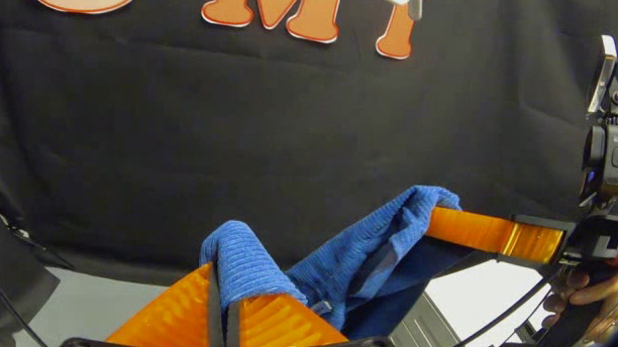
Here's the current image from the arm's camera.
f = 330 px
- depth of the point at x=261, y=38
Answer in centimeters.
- About 64.7 centimeters from the camera.
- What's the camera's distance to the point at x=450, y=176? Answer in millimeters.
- Maybe 1296 millimeters.
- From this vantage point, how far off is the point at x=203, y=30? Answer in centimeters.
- Looks like 58.3 centimeters.
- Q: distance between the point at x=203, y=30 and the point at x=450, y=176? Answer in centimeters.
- Roughly 114.5 centimeters.
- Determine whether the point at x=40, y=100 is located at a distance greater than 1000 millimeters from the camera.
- No.
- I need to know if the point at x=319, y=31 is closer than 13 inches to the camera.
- No.
